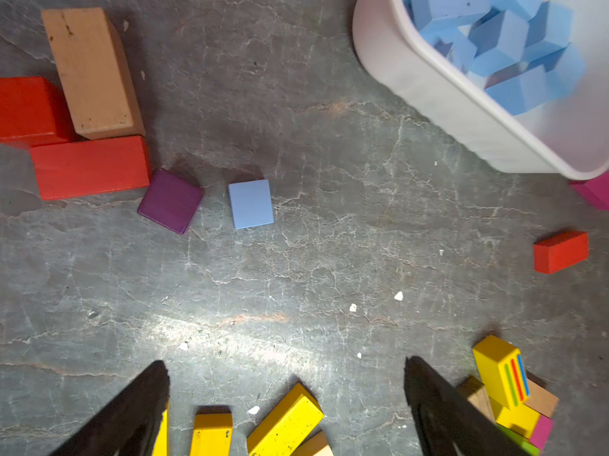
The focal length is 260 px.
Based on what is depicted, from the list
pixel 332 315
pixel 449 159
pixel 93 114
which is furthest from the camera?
pixel 449 159

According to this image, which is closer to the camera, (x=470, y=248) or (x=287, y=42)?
(x=287, y=42)

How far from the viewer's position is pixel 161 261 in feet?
0.582

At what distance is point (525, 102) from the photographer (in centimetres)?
23.3

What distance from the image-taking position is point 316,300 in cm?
22.1

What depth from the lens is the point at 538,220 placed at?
301 millimetres

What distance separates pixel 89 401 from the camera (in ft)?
0.558

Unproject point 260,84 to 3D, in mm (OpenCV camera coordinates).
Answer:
(-34, -101, 189)

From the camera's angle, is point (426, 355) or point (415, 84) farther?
point (426, 355)

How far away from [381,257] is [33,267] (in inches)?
10.15

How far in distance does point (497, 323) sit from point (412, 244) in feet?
0.474

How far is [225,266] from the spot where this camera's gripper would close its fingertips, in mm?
114

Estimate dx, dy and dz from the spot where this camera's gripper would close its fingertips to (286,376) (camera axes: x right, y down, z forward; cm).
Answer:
(-1.0, 6.8, 12.3)

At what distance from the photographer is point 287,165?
7.93 inches

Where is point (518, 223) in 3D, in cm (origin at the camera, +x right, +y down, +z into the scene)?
(22.7, -0.4, 29.1)

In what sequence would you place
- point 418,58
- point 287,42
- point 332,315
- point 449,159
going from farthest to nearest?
point 449,159 > point 332,315 > point 287,42 > point 418,58

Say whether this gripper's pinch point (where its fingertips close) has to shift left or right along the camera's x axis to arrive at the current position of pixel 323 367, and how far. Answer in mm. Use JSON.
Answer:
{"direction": "right", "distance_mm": 23}

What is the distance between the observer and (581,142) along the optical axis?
24.3 cm

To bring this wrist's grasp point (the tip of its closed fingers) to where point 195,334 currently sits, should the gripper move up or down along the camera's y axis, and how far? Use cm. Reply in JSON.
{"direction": "down", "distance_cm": 2.6}

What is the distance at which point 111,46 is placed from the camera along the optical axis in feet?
0.435

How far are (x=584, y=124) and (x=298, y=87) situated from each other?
25.9cm

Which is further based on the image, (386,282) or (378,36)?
(386,282)

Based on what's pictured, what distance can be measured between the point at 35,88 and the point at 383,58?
0.691 feet

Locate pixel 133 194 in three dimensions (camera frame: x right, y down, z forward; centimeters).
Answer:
(-11.8, -2.1, 16.7)

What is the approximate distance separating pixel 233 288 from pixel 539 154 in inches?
9.70

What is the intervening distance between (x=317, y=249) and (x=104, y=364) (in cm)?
17.4

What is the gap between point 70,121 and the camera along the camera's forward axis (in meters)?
0.144
